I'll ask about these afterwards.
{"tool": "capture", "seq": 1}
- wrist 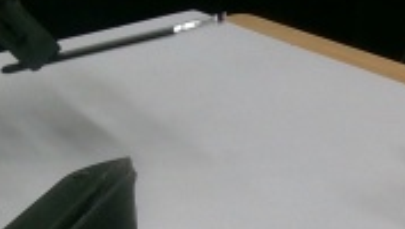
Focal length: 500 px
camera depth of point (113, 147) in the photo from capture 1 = 0.411 m
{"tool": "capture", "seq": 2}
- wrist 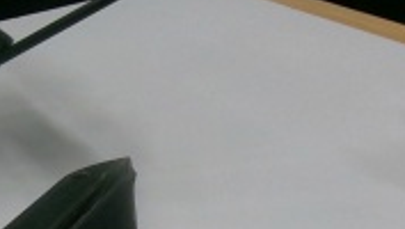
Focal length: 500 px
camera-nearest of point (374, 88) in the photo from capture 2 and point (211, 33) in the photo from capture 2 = Point (374, 88) in the photo from capture 2
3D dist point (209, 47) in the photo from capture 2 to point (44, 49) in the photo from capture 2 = 0.162 m
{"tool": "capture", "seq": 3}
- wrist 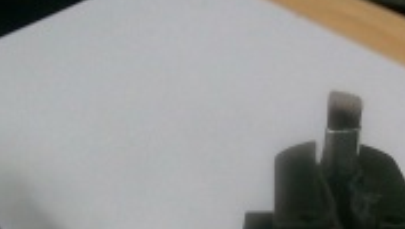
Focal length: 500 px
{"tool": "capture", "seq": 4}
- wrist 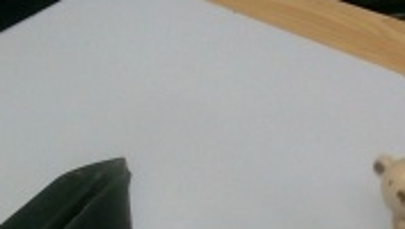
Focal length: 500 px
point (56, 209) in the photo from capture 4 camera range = 0.078 m
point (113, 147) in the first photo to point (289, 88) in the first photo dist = 0.189 m
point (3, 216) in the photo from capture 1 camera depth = 0.340 m
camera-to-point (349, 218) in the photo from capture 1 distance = 0.311 m
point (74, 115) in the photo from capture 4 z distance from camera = 0.440 m
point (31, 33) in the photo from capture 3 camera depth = 0.550 m
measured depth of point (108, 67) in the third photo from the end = 0.480 m
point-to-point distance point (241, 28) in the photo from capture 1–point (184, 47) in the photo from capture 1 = 0.097 m
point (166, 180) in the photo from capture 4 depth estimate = 0.357 m
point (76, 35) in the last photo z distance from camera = 0.544 m
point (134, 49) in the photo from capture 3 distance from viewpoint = 0.507 m
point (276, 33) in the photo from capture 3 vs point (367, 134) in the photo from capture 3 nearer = Point (367, 134) in the photo from capture 3
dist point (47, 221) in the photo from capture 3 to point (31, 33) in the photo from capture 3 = 0.254 m
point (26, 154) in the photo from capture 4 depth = 0.413 m
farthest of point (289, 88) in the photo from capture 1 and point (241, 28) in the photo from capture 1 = Point (241, 28) in the photo from capture 1
